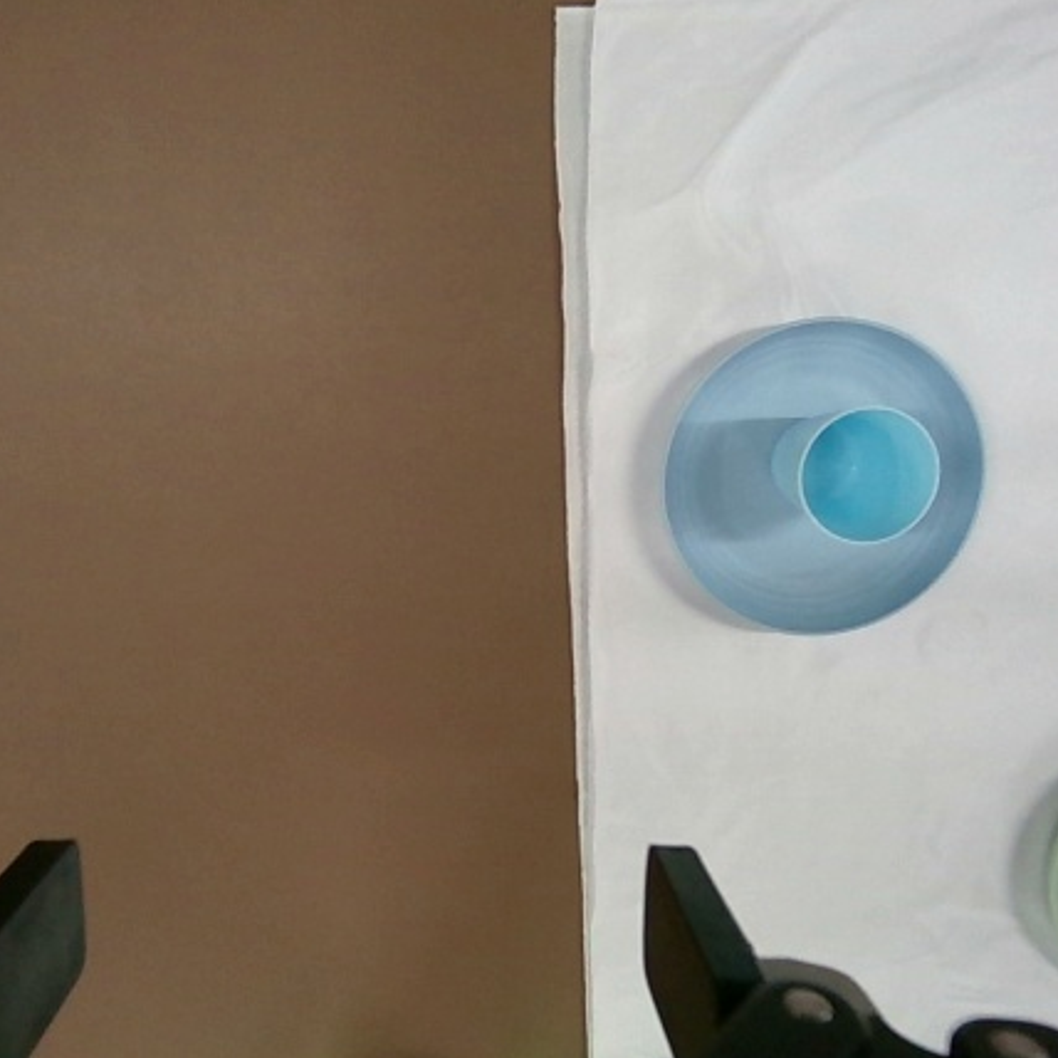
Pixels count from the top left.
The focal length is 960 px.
Query: For grasp planning, which is the physically smaller object: the cup or the blue plate near [797, 579]?
Result: The cup
Query: What camera-frame translation would place the blue plate near [797, 579] exactly where the cup near [856, 468] is (left/right, up/down, forward/back)?
Result: Right 26 mm / up 69 mm / back 28 mm
